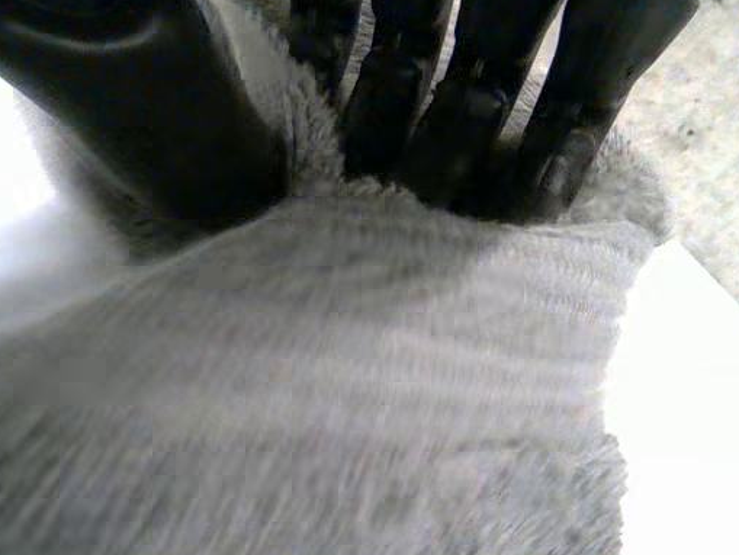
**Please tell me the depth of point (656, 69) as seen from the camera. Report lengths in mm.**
583 millimeters

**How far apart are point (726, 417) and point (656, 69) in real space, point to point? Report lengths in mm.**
384 millimeters

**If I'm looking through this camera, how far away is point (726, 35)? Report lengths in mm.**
551 millimeters

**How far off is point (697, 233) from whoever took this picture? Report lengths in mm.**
597 millimeters

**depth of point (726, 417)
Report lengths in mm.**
339 millimeters

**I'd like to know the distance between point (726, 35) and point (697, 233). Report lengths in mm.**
186 millimeters

